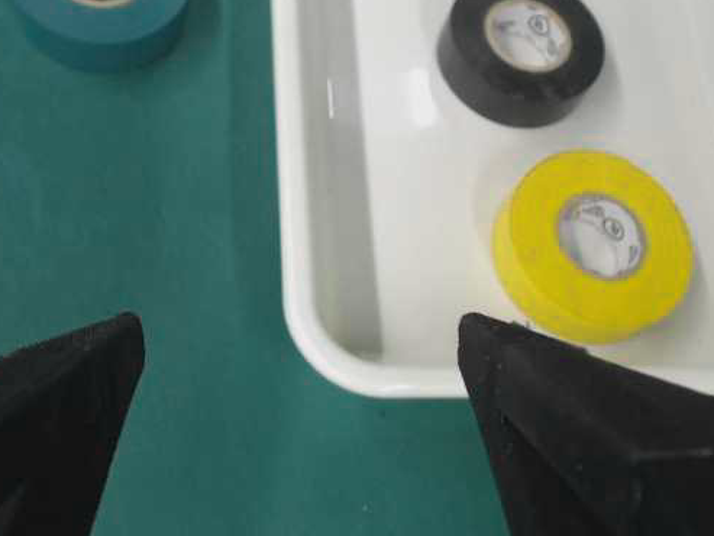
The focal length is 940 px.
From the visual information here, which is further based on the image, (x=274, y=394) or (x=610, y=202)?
(x=610, y=202)

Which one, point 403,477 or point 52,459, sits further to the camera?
point 403,477

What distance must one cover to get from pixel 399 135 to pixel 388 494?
14.3 centimetres

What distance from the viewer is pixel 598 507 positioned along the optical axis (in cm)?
9.7

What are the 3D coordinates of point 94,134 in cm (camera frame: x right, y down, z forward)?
(-9.8, -5.0, 34.9)

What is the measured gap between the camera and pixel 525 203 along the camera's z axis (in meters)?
0.353

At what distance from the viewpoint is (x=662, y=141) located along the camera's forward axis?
0.404m

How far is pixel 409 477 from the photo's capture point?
320 millimetres

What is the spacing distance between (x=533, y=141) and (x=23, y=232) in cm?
20.3

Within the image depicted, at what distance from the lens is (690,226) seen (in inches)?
15.29

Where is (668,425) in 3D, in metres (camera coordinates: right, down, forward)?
(0.032, 0.016, 0.097)

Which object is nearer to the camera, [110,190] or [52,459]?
[52,459]

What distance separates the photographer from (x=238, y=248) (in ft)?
1.123

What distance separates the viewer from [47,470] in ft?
0.402

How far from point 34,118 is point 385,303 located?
0.147m

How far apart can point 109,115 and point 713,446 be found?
0.302 m

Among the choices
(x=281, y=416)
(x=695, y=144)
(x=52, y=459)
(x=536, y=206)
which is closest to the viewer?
(x=52, y=459)

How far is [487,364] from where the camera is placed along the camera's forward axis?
0.452 ft

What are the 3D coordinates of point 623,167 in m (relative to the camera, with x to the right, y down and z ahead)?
(0.103, -0.039, 0.370)

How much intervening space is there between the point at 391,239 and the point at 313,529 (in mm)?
112

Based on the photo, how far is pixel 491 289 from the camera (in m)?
0.356

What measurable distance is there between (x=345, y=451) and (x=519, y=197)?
11.5cm

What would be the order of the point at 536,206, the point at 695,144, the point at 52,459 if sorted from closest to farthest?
the point at 52,459, the point at 536,206, the point at 695,144
